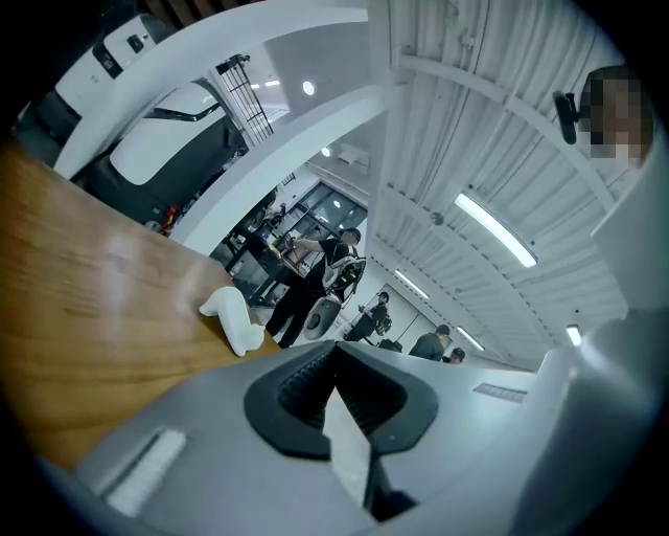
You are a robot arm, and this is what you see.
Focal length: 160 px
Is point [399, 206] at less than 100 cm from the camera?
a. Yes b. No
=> b
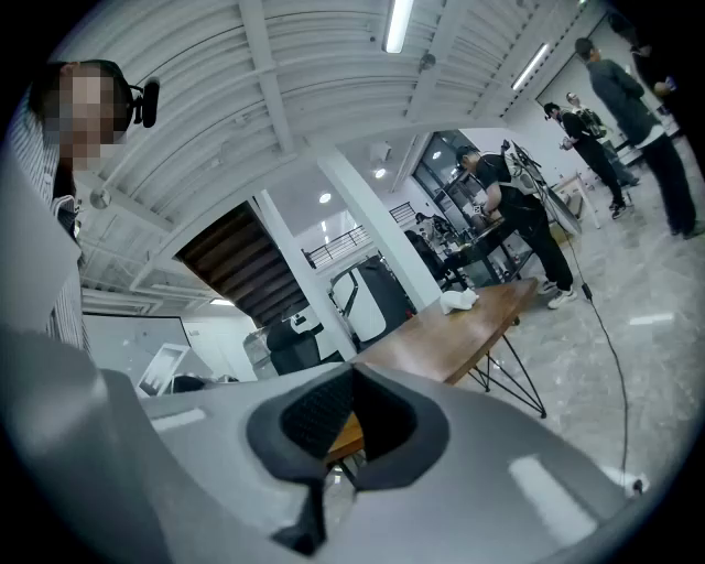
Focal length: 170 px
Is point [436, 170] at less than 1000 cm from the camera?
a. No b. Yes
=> b
